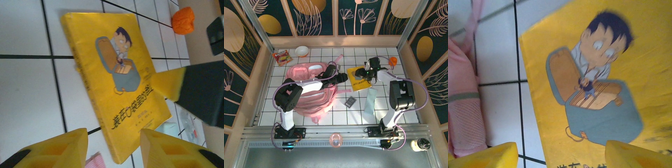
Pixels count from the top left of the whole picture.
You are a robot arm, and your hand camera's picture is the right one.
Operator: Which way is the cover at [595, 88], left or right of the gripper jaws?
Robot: Right
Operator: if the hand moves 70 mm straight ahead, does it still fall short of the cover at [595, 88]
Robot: No
